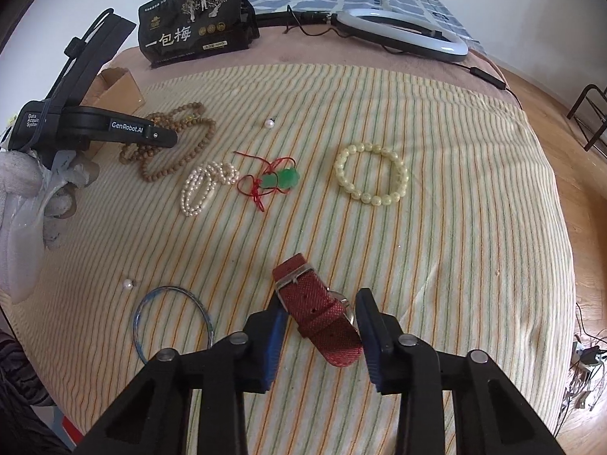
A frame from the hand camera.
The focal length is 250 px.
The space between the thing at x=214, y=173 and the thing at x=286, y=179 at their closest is 2.1 centimetres.
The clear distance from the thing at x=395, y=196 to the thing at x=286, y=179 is 2.8 centimetres.
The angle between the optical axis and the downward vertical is 25°.
